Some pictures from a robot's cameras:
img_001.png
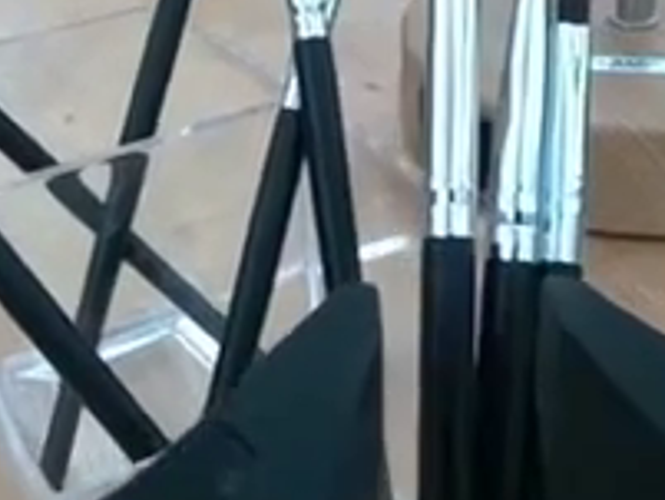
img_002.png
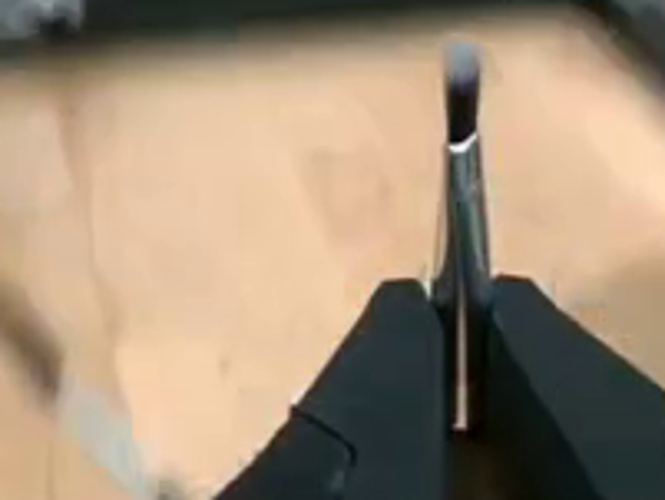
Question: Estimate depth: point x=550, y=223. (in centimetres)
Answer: Looks like 44.3 cm.

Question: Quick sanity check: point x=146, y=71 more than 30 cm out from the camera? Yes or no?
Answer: Yes

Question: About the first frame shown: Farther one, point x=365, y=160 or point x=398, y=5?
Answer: That would be point x=398, y=5.

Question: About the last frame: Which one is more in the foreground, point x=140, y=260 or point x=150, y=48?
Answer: It's point x=140, y=260.

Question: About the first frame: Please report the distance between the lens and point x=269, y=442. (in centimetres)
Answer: That's 7.1 cm.

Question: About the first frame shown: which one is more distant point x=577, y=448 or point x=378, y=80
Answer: Point x=378, y=80 is further.

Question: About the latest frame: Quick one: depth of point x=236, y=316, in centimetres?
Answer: Estimated at 38.7 cm.

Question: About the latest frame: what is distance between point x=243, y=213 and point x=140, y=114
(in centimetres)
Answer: roughly 8.9 cm

